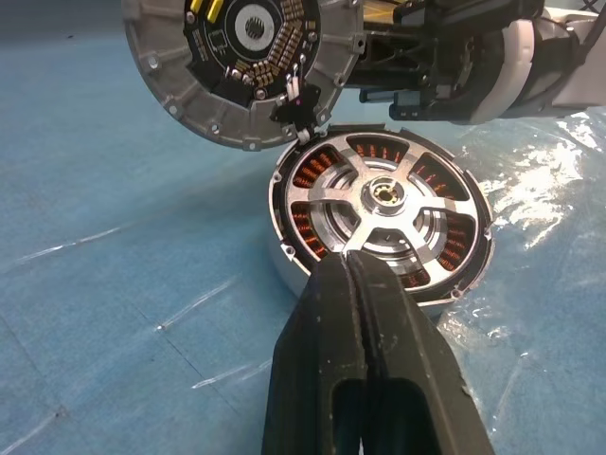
spoked rotor (x, y) - (384, 193)
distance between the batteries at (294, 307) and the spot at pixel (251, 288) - not in view
the spot at pixel (79, 77) to the spot at pixel (295, 363) dist - 13 in
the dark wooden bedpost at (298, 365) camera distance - not in this picture
closer to camera (the spot at pixel (532, 237) vs the spot at pixel (472, 96)) - the spot at pixel (472, 96)
